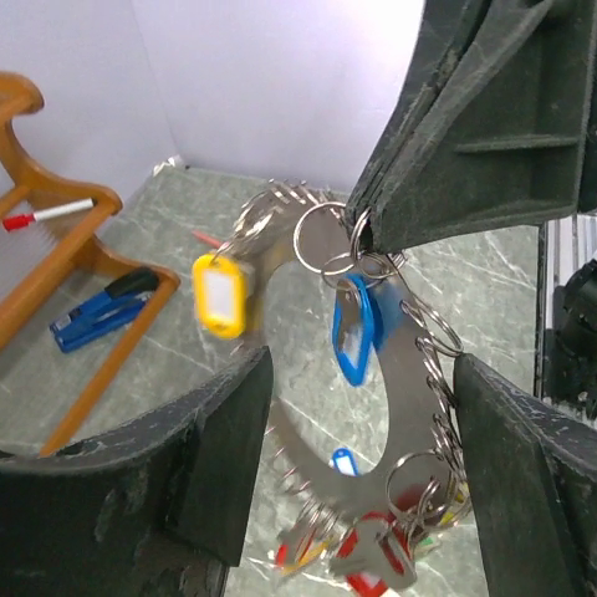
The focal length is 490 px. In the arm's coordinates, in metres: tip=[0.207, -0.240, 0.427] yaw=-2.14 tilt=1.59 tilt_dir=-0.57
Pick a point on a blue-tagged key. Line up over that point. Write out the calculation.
Blue-tagged key: at (352, 322)
Spot straight below the gripper: (371, 363)
Error right in the image ≈ -0.006 m
Error up in the image ≈ 0.007 m
Image right, in the arm's axes = (cos(yaw), sin(yaw)) = (cos(-2.14), sin(-2.14)) = (-0.539, -0.842)
Image up, in the arm's axes = (-sin(yaw), cos(yaw)) = (0.842, -0.539)
Move = error right · image right + error up · image up = -0.006 · (-0.539, -0.842) + 0.007 · (0.842, -0.539) = (0.009, 0.001) m
New position = tip + move = (0.207, -0.240) + (0.009, 0.001) = (0.216, -0.239) m
Distance to move = √(0.009² + 0.001²) = 0.009 m
Lined up before the move (within 0.02 m)? 0.009 < 0.02, so yes
